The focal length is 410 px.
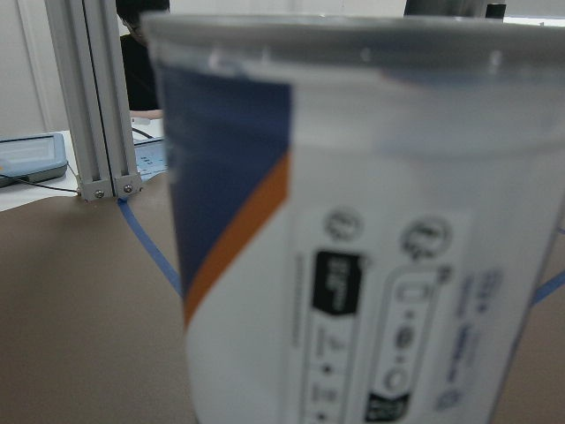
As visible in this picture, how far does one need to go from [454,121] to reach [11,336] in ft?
1.047

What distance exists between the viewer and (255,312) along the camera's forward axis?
5.18 inches

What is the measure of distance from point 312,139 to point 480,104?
0.053 m

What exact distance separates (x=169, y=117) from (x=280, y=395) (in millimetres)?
104

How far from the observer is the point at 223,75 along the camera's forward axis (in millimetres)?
124

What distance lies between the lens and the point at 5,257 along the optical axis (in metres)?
0.378

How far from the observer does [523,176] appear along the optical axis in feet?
0.455

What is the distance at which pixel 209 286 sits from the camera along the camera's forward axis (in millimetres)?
146

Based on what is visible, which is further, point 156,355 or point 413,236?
point 156,355

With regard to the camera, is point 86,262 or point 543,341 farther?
point 86,262

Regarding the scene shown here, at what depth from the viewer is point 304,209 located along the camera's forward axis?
11.9 cm

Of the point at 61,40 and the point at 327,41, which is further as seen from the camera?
the point at 61,40

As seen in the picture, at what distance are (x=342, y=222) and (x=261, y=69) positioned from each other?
0.050m

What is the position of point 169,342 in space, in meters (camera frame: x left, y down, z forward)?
(0.080, 0.091, 0.291)

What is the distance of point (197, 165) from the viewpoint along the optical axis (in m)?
0.132

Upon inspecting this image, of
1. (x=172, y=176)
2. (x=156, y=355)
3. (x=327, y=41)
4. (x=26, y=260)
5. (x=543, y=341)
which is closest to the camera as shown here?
(x=327, y=41)

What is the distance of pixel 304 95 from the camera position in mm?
113

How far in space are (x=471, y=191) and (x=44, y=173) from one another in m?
0.827

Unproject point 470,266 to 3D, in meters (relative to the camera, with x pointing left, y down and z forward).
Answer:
(-0.064, 0.018, 0.140)

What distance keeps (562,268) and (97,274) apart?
433 mm

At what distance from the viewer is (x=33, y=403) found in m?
0.244

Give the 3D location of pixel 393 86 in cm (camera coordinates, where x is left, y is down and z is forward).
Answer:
(-3.0, -3.5, 11.2)

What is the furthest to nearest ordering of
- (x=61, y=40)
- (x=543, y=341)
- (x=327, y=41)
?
1. (x=61, y=40)
2. (x=543, y=341)
3. (x=327, y=41)
